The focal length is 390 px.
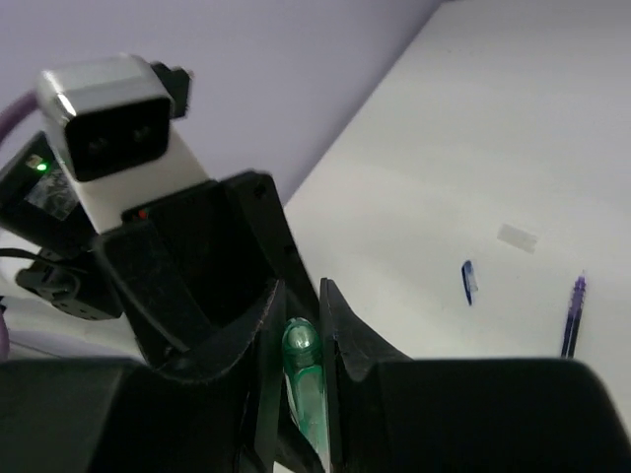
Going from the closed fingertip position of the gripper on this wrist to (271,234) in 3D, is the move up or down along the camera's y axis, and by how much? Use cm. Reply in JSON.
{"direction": "up", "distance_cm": 2.2}

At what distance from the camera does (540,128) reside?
18.08 inches

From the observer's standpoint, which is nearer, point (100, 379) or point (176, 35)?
point (100, 379)

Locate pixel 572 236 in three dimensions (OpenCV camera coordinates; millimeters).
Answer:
(245, -3, 371)

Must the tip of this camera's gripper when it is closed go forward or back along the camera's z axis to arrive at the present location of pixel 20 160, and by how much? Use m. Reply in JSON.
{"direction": "forward", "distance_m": 0.039}

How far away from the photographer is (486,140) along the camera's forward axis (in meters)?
0.506

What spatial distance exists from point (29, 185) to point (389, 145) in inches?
21.01

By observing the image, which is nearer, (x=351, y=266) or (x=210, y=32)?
(x=351, y=266)

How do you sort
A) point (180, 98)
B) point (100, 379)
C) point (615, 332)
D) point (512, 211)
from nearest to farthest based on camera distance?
point (100, 379), point (180, 98), point (615, 332), point (512, 211)

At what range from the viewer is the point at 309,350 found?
121mm

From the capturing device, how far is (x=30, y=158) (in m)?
0.190

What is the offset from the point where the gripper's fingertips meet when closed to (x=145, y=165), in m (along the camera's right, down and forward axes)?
(-0.067, -0.051, 0.014)

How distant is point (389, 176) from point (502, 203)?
7.57 inches

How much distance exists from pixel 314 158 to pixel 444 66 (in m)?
0.291

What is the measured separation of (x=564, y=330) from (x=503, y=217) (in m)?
0.142

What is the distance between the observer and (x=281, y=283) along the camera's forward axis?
14.1 centimetres

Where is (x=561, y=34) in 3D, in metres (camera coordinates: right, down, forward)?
(0.327, -0.274, 0.516)

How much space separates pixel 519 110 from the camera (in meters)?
0.496

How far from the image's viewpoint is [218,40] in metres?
0.637

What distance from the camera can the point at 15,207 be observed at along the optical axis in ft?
0.630

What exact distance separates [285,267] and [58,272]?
7.43 inches

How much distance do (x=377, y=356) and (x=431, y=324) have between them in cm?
36.8

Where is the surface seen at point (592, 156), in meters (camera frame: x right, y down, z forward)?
(0.284, -0.086, 0.399)

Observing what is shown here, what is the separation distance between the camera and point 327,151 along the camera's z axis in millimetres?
762

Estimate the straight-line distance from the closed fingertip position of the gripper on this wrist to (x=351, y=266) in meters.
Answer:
0.405

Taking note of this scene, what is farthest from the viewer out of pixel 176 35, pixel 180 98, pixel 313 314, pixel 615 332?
pixel 176 35

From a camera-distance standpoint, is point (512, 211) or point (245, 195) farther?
point (512, 211)
